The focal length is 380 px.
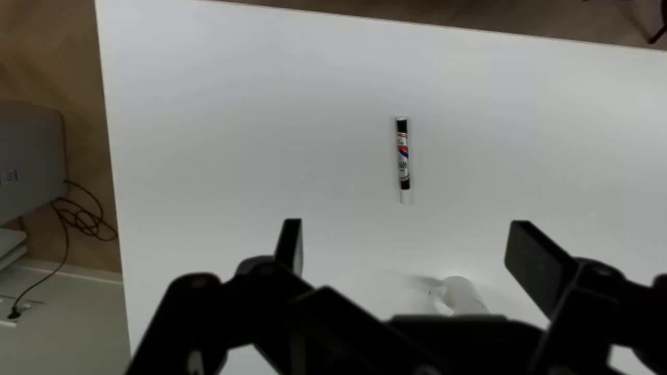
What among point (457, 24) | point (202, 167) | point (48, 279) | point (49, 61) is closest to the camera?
point (202, 167)

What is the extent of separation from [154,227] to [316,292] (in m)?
0.69

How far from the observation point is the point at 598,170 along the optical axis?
23.83 inches

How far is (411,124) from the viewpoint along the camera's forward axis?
0.60 m

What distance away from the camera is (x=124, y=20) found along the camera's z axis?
0.58 meters

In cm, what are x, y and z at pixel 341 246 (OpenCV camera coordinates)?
(1.1, 10.3, 68.6)

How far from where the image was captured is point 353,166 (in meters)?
0.63

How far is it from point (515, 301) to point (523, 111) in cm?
34.6

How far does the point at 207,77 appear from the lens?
1.978 ft

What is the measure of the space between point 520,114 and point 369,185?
258mm

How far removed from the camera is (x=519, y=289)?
0.69 metres

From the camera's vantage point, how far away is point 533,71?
0.56 metres

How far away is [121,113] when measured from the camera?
2.081ft

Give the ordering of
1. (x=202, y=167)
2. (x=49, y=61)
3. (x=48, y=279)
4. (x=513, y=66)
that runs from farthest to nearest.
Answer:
(x=48, y=279)
(x=49, y=61)
(x=202, y=167)
(x=513, y=66)

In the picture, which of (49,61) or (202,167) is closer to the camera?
(202,167)

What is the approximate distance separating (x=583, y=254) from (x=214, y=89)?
26.62 inches

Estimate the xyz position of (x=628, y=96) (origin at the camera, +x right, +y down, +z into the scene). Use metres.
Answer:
(0.432, -0.138, 0.565)

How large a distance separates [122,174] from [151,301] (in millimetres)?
267

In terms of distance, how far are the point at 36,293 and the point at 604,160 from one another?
1.96m

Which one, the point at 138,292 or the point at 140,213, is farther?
the point at 138,292

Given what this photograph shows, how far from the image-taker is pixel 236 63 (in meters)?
0.59

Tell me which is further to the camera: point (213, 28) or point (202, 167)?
point (202, 167)

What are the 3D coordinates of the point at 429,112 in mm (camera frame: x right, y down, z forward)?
(146, -119, 594)
